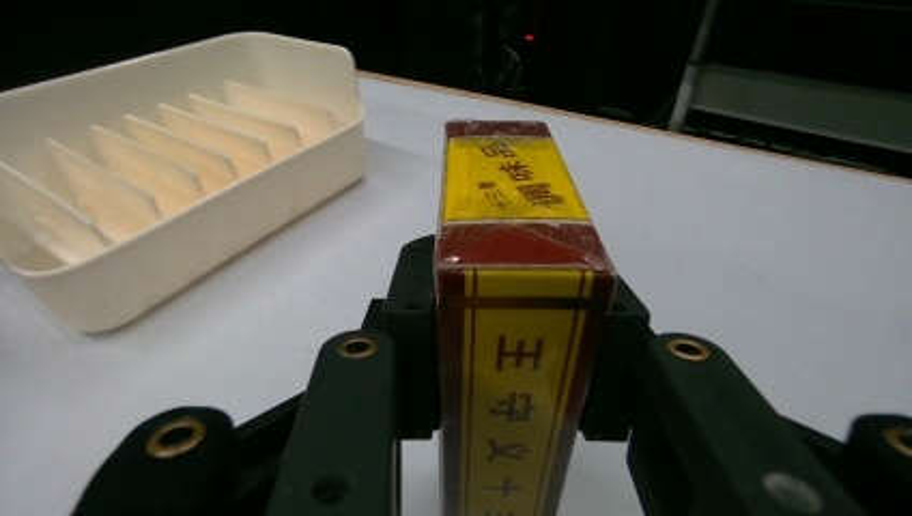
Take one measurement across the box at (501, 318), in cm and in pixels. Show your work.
Real span ≈ 2.5 cm
Edges: (437, 318), (603, 318)
Apparent span = 603 - 437 = 166 px
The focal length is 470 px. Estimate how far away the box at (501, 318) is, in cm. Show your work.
Distance from the camera = focal length · real span / apparent span = 470 · 2.5 / 166 = 7.1 cm
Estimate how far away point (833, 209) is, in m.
0.323
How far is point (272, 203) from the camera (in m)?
0.291
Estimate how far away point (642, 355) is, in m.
0.074
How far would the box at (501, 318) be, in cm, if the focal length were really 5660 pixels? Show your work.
Distance from the camera = focal length · real span / apparent span = 5660 · 2.5 / 166 = 85.2 cm
